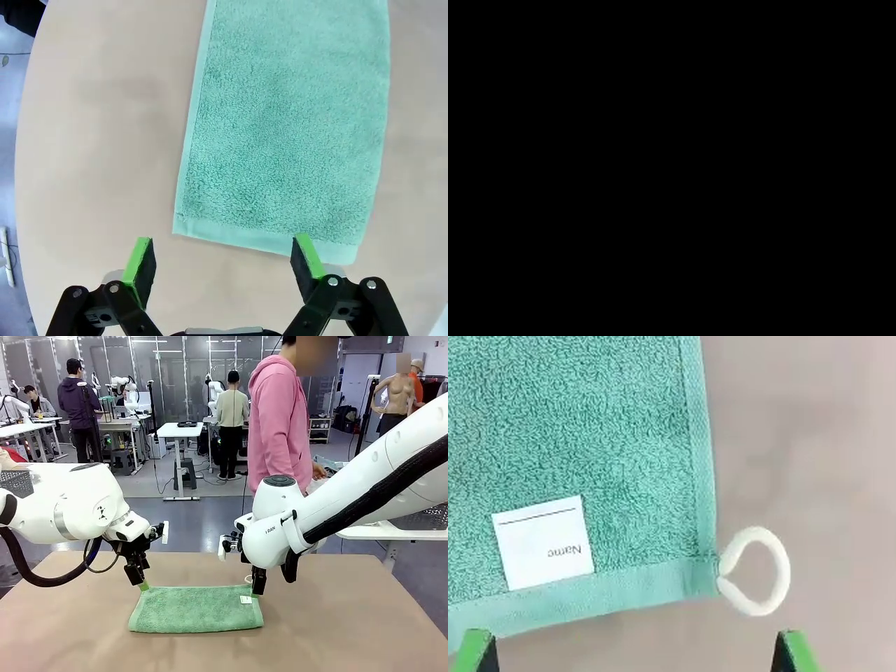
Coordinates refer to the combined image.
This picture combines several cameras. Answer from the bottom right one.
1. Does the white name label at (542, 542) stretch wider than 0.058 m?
no
